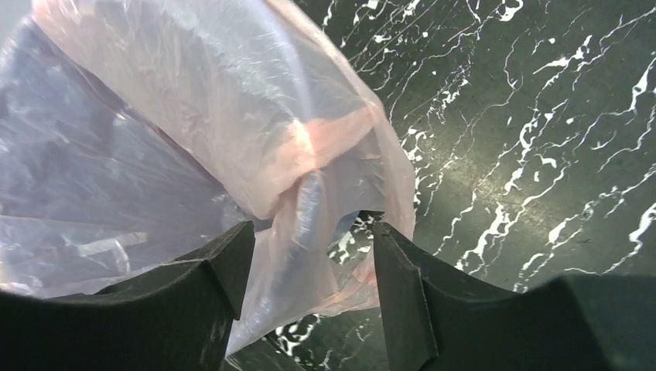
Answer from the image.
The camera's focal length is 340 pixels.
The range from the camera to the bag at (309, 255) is 16.8 cm.
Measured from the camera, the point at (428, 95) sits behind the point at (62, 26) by 17.6 cm.
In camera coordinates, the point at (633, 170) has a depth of 34.4 cm.
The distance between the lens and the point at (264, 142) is 17.1 cm.
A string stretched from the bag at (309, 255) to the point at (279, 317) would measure 4.0 cm.
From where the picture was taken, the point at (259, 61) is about 16.2 cm away.
